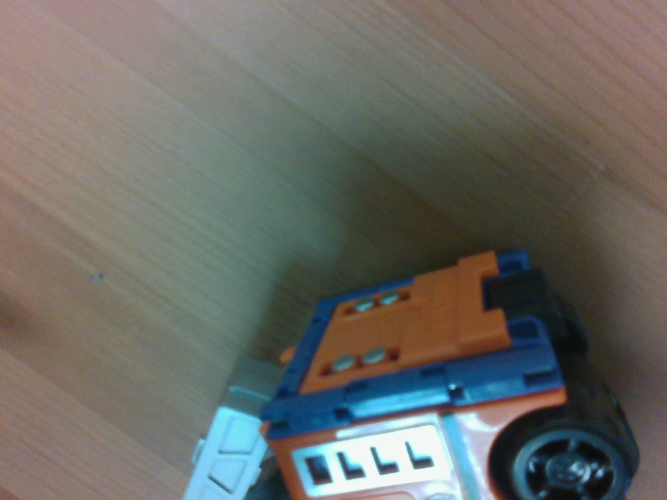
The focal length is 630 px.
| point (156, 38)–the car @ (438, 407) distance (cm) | 9.1 |
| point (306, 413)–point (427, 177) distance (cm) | 5.6 |
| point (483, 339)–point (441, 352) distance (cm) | 0.7 |
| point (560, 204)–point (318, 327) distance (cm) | 5.4 |
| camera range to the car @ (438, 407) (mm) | 91 |
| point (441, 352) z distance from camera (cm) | 9.6 |
